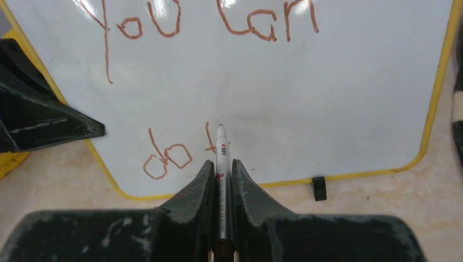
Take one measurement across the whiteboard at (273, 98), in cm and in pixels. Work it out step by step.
True size ≈ 35.0 cm
Endpoints: (65, 98), (431, 98)
Apparent size = 431 - 65 = 366 px
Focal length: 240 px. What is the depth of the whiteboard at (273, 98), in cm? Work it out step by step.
Distance from the camera = focal length · true size / apparent size = 240 · 35.0 / 366 = 23.0 cm
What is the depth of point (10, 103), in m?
0.215
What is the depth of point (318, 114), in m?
0.227
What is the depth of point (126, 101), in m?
0.230
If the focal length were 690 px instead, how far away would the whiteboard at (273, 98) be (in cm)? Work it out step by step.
Distance from the camera = focal length · true size / apparent size = 690 · 35.0 / 366 = 66.0 cm
